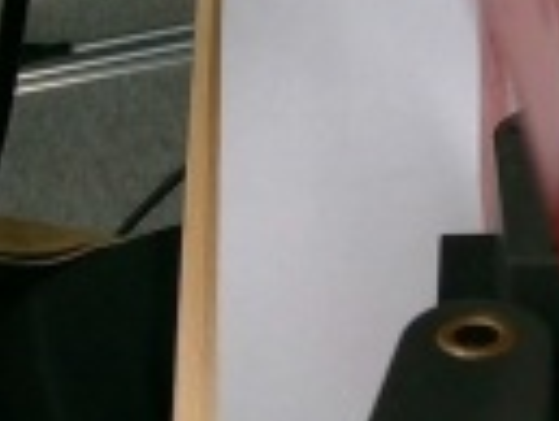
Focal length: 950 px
Need depth of pixel (448, 319) from the camera.
1: 0.140 meters
2: 0.074 meters
2
When you look at this photo, can you tell me which of the two, pixel (556, 284) or pixel (210, 301), is positioned farther away from the camera that took it?
1: pixel (556, 284)
2: pixel (210, 301)
2
How far from the camera would you say pixel (201, 49) is?
1: 0.353 meters
2: 0.638 meters
1
In this image, is pixel (253, 162) over 0.1 meters away from the camera?
1: Yes
2: No
1
